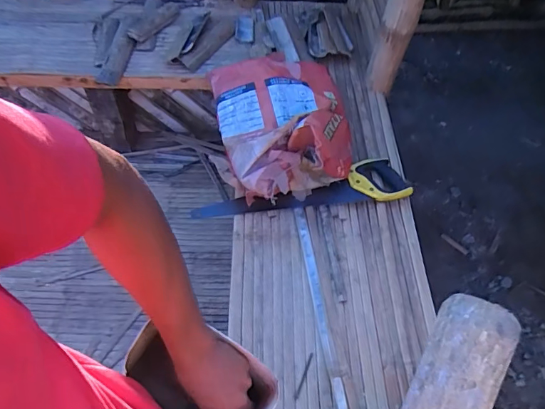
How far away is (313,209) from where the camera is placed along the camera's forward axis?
1.157 metres

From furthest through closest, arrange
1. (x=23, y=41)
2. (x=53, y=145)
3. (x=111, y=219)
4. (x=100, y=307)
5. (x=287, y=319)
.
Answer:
(x=23, y=41), (x=100, y=307), (x=287, y=319), (x=111, y=219), (x=53, y=145)

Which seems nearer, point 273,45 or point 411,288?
point 411,288

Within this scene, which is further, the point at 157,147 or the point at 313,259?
the point at 157,147

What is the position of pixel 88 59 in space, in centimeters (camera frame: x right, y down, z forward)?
(-67.9, -53.5, 152.2)

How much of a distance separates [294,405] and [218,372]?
464mm

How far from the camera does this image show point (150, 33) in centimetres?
160.6

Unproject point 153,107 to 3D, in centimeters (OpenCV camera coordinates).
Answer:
(-51.4, -41.6, 179.3)

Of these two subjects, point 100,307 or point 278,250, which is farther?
point 100,307

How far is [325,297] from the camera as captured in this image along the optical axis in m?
1.027

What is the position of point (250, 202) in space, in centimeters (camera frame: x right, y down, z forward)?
(-5.9, -0.5, 110.1)

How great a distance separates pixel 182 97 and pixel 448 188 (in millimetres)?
1475

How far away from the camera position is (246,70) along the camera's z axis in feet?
4.404

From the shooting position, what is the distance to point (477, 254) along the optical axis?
2107mm

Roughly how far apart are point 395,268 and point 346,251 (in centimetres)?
12.6

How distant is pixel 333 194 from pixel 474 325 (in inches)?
31.21

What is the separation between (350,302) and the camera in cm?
102.5

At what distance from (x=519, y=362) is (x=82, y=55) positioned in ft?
6.921

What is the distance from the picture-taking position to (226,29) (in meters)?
1.655

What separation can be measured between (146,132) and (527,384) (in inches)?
74.38

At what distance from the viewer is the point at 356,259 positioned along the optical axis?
43.37 inches

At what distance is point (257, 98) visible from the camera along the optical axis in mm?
1261

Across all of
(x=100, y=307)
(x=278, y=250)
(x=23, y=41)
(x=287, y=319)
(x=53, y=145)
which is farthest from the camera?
(x=23, y=41)
